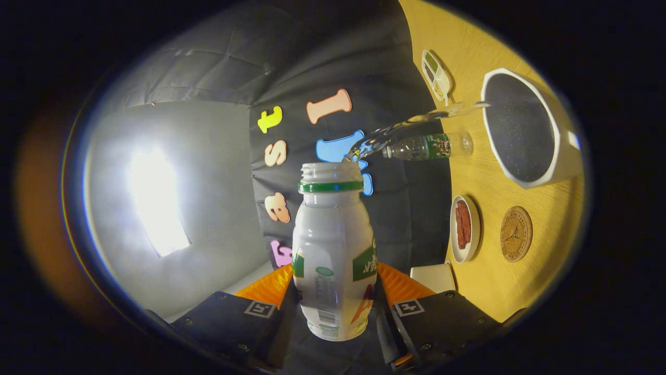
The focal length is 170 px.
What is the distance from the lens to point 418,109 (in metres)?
0.649

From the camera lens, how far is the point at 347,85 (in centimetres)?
76.1

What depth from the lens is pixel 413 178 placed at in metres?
0.700

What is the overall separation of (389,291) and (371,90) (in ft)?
3.103

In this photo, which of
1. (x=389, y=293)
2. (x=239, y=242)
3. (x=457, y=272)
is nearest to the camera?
(x=389, y=293)

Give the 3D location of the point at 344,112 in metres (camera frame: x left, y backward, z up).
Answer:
(-0.028, -0.813, 0.499)

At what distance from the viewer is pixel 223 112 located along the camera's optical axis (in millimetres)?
976

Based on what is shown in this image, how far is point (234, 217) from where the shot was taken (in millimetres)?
1304

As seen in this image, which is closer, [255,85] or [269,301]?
[269,301]

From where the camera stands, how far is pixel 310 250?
89 mm

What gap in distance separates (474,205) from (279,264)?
4.581 ft

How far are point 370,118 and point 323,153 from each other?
331mm

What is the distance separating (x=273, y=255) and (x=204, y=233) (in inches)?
25.08

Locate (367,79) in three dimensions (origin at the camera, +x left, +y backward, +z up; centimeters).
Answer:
(-15.4, -70.7, 70.5)

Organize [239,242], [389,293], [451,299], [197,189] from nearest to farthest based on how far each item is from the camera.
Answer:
[451,299]
[389,293]
[197,189]
[239,242]

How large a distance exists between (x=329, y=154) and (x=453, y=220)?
703 mm

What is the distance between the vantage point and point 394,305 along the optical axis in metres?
0.067

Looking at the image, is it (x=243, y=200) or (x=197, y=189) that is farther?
(x=243, y=200)

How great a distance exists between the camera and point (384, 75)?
66.4 centimetres

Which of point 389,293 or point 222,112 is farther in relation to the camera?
point 222,112

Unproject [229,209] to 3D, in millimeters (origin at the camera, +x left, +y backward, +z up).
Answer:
(942, -1255, -154)

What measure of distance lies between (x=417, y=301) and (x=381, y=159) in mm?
744

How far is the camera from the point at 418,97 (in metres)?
0.630
